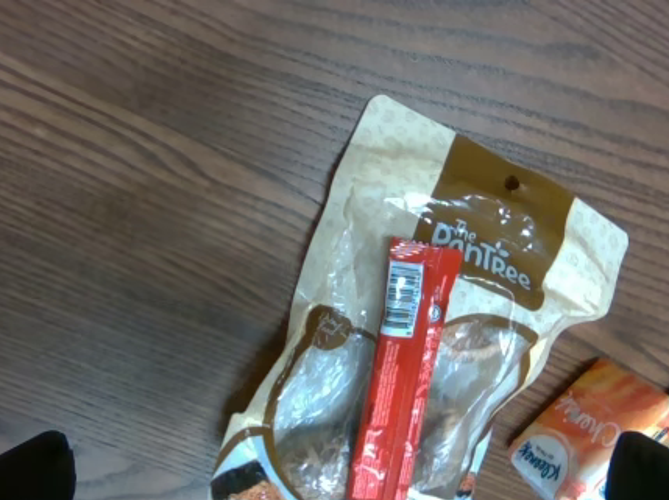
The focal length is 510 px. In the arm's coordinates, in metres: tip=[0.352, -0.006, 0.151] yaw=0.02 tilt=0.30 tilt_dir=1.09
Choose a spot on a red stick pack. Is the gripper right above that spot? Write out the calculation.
Red stick pack: pixel (421, 264)
Spot straight below the gripper: (283, 287)
Error right in the picture ≈ 0.058 m
Error up in the picture ≈ 0.017 m
Picture right, in the arm's axes = (cos(yaw), sin(yaw)) = (cos(0.02), sin(0.02)) = (1.000, 0.020)
Picture up, in the arm's axes = (-sin(yaw), cos(yaw)) = (-0.020, 1.000)
Move = error right × picture right + error up × picture up = 0.058 × (1.000, 0.020) + 0.017 × (-0.020, 1.000) = (0.058, 0.018) m
New position = tip + move = (0.352, -0.006) + (0.058, 0.018) = (0.410, 0.012) m
Length of the move = √(0.058² + 0.018²) = 0.061 m
Lined up (within 0.02 m)? 0.061 ≥ 0.02, so no
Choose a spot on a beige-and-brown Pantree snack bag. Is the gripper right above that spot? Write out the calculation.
Beige-and-brown Pantree snack bag: pixel (426, 187)
Spot straight below the gripper: (283, 287)
Error right in the picture ≈ 0.064 m
Error up in the picture ≈ 0.049 m
Picture right, in the arm's axes = (cos(yaw), sin(yaw)) = (cos(0.02), sin(0.02)) = (1.000, 0.020)
Picture up, in the arm's axes = (-sin(yaw), cos(yaw)) = (-0.020, 1.000)
Move = error right × picture right + error up × picture up = 0.064 × (1.000, 0.020) + 0.049 × (-0.020, 1.000) = (0.063, 0.050) m
New position = tip + move = (0.352, -0.006) + (0.063, 0.050) = (0.415, 0.044) m
Length of the move = √(0.063² + 0.050²) = 0.080 m
Lined up (within 0.02 m)? 0.080 ≥ 0.02, so no
